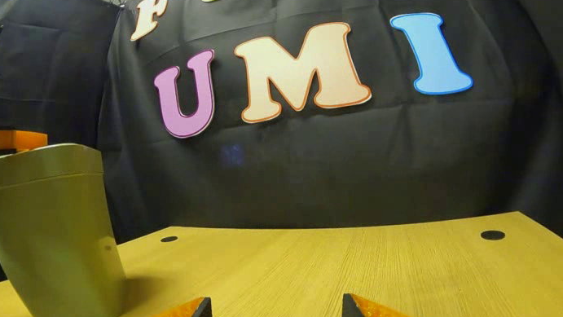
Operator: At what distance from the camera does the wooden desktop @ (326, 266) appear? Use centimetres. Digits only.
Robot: 43.1
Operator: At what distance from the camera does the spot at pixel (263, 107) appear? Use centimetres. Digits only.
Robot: 74.6
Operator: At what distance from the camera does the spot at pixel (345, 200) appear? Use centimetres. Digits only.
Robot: 67.3
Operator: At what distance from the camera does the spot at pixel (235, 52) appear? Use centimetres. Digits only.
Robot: 77.9
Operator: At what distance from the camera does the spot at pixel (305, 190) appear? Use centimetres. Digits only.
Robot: 71.5
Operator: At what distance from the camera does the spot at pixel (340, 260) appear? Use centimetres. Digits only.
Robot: 45.3
